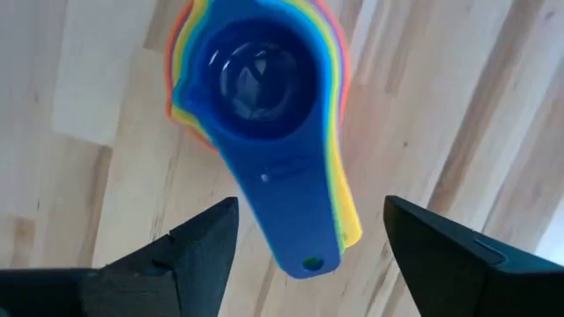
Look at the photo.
Distance from the fingertips to the measuring cups seen at (260, 89): 54mm.
